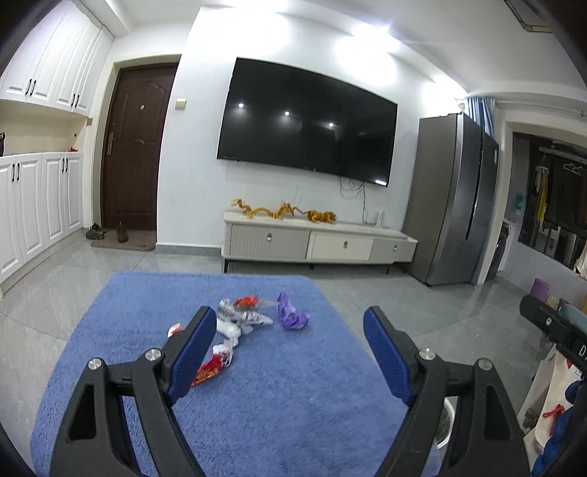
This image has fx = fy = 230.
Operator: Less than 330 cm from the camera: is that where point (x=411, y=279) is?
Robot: yes
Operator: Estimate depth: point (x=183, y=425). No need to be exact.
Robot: ~20 cm
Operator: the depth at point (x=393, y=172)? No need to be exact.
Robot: ~205 cm
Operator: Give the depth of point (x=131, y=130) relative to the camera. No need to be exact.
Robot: ~175 cm
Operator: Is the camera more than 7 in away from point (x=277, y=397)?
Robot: yes
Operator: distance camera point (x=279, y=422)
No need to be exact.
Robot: ~24 cm
